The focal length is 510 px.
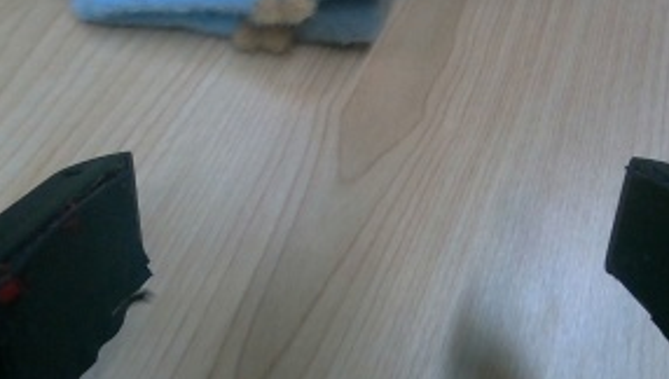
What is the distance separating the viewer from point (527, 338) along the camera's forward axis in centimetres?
12.2

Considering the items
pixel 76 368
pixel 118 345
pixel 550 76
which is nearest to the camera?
pixel 76 368

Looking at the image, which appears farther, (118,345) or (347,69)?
(347,69)

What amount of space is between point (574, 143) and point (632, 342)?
56 millimetres

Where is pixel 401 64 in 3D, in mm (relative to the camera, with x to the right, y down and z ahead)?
(22, -41, 163)

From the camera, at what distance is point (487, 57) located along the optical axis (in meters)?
0.17

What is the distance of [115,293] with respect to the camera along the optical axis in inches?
3.22

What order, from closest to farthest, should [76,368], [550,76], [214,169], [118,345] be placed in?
[76,368], [118,345], [214,169], [550,76]

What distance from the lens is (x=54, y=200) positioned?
7.1cm

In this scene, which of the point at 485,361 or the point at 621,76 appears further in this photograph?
the point at 621,76

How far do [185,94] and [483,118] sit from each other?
0.299 ft

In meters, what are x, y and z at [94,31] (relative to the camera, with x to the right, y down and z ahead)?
(-0.081, -0.053, 0.167)

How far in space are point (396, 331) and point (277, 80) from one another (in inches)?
3.28

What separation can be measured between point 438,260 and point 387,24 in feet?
0.28

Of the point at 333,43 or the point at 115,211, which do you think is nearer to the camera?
the point at 115,211

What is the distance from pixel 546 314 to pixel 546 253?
16 millimetres

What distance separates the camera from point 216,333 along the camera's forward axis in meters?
0.12

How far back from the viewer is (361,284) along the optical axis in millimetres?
127

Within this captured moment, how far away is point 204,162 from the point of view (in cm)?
14.3

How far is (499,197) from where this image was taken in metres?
0.14

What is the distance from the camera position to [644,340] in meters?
0.12

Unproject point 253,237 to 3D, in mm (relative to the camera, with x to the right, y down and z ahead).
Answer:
(-21, 12, 132)

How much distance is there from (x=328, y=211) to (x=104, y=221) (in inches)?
2.67
